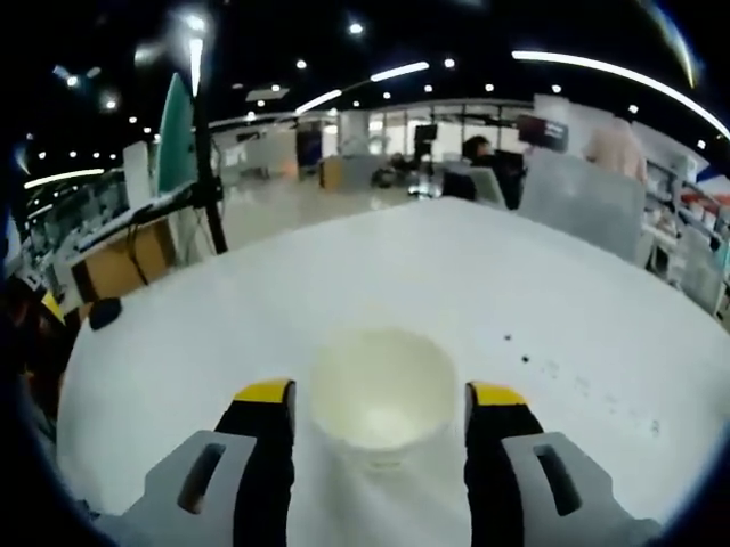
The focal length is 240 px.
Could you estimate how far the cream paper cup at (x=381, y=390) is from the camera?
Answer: 10.5 cm
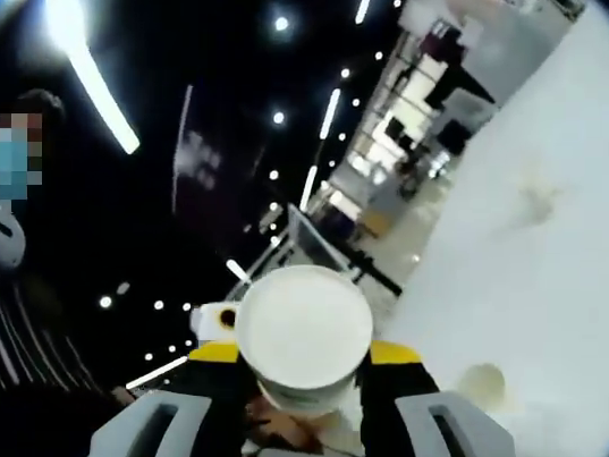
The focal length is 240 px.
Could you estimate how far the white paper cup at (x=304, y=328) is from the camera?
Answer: 8.4 cm
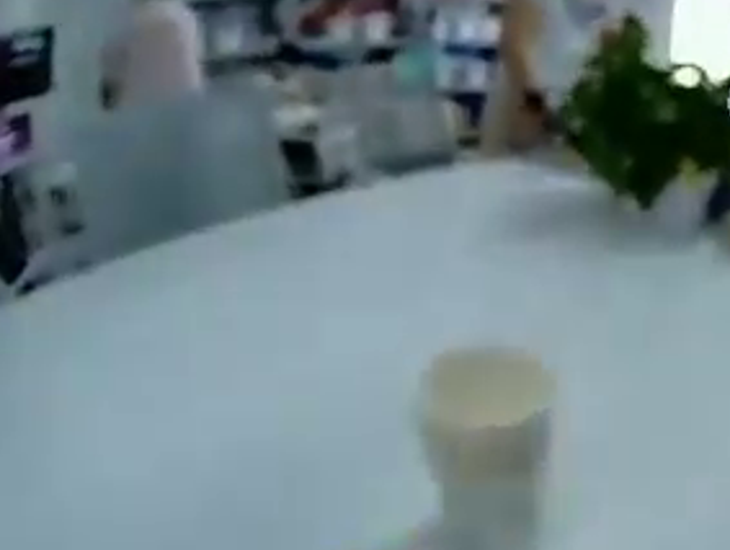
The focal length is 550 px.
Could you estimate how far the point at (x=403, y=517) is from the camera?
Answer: 33.4 cm
